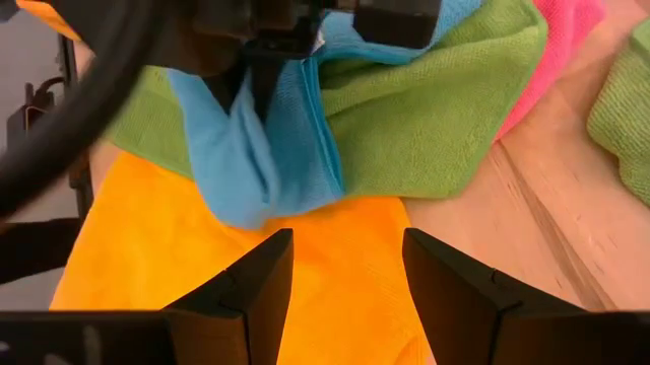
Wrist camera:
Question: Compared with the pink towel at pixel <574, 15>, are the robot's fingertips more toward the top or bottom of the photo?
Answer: bottom

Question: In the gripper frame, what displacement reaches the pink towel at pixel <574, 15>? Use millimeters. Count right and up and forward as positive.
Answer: (134, 80, 113)

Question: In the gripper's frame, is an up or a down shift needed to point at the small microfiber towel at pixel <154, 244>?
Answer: down

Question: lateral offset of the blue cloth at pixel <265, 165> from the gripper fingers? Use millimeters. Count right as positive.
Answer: -44

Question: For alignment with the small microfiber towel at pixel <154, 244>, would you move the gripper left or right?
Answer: left

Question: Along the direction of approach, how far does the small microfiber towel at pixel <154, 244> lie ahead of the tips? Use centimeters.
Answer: 13.9

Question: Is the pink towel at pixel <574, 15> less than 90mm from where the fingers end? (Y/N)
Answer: N

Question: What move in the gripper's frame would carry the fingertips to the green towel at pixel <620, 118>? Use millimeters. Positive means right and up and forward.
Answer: (153, 27, 84)

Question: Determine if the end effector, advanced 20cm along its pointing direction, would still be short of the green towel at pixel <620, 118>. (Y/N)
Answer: N

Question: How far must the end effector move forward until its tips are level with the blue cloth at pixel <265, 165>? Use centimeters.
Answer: 9.1

